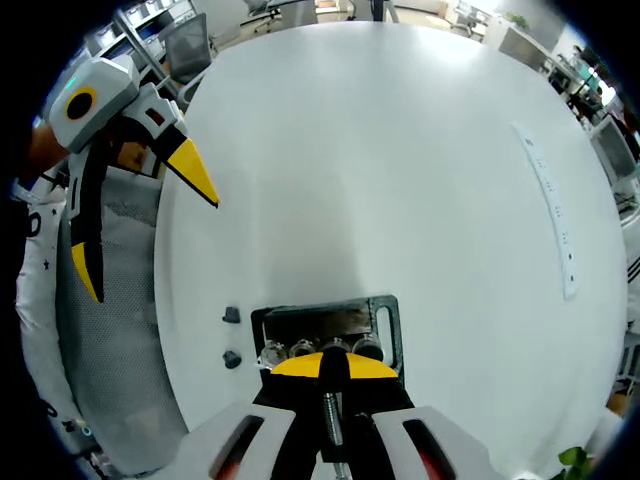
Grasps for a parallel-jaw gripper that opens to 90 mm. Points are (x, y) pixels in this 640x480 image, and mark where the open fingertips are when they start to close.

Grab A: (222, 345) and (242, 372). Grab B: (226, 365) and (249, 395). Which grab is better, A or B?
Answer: A

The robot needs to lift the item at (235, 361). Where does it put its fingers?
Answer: [[221, 343], [244, 374]]

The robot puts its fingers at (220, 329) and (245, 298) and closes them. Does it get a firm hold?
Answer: Yes

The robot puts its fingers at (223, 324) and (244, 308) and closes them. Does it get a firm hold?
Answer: Yes

